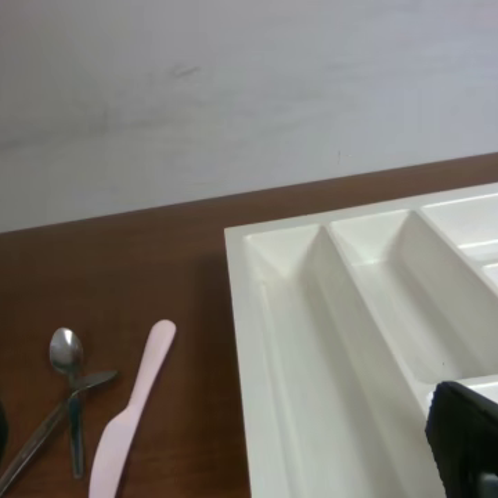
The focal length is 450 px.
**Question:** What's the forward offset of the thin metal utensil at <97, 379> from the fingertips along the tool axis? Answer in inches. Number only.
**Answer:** 7.9

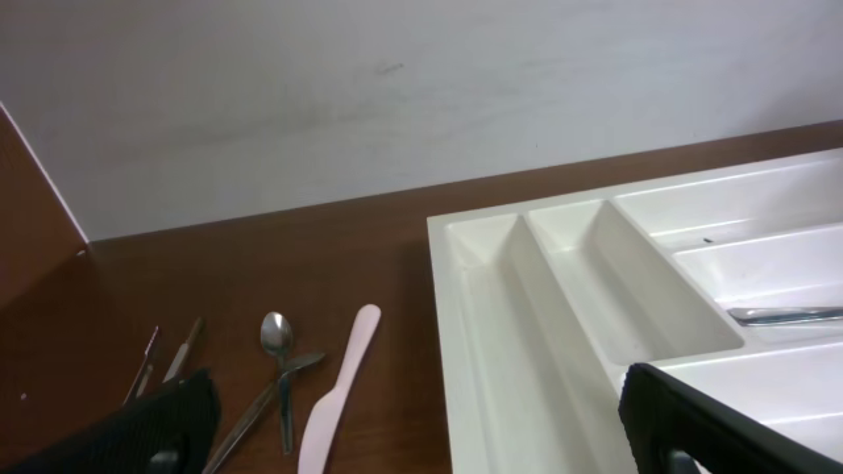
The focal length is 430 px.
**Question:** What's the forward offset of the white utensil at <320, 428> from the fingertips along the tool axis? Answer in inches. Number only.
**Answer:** 5.3

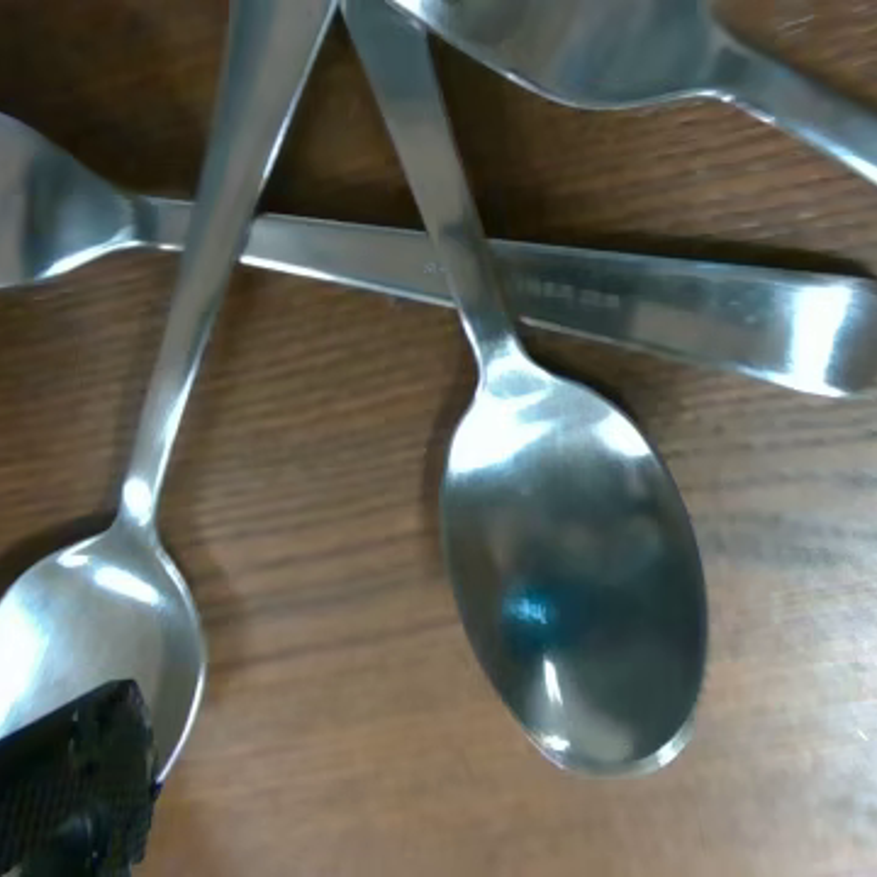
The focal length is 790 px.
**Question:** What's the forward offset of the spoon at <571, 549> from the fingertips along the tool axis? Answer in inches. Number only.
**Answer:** 1.5

